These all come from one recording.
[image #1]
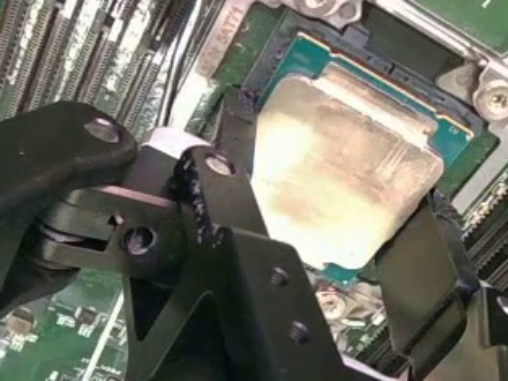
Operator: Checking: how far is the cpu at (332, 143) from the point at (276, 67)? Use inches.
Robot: It's about 0.8 in.
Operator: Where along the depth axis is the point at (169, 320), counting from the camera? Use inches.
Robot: Approximately 3.9 in.
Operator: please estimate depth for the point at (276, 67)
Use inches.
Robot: Close to 5.4 in.
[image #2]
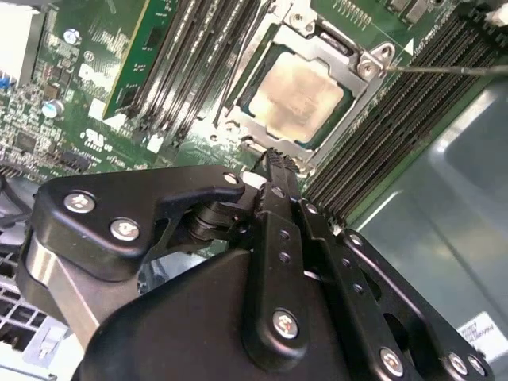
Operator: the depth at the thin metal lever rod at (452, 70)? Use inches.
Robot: The depth is 6.7 in.
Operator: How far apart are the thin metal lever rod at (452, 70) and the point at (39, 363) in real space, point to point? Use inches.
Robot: I'd say 11.8 in.
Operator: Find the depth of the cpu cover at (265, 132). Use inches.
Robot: 7.4 in or so.
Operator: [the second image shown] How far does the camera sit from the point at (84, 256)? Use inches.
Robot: Estimated at 2.6 in.
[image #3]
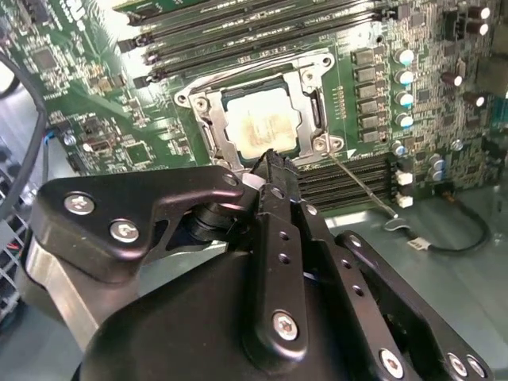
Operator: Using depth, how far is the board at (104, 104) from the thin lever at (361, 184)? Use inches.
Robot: approx 7.4 in
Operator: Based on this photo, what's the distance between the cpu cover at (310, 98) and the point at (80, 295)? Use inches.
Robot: roughly 6.9 in
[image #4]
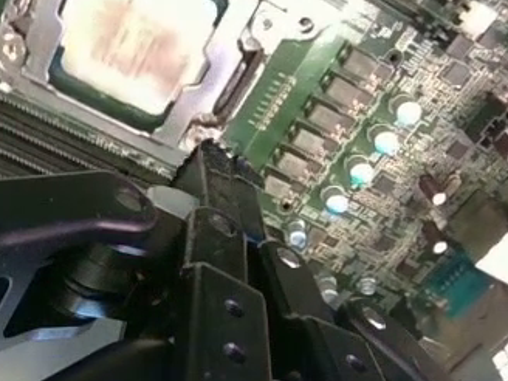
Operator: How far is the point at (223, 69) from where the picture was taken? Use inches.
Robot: Somewhere near 8.0 in.
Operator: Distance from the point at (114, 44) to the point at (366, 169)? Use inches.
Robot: ~3.8 in
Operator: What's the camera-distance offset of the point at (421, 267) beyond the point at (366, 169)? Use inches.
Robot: Around 1.3 in, I think.
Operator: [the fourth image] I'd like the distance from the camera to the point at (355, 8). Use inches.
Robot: 8.0 in.
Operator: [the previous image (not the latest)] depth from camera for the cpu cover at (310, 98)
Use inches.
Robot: That's 7.9 in.
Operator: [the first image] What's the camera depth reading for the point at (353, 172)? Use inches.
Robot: 5.6 in, roughly.
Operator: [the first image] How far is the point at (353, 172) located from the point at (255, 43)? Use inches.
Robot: roughly 1.4 in
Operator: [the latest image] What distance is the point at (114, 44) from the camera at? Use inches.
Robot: The camera is 7.7 in from the point at (114, 44).
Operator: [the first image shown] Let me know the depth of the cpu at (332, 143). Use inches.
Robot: It's roughly 5.5 in from the lens.
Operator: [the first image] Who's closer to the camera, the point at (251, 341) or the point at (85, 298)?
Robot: That would be the point at (251, 341).
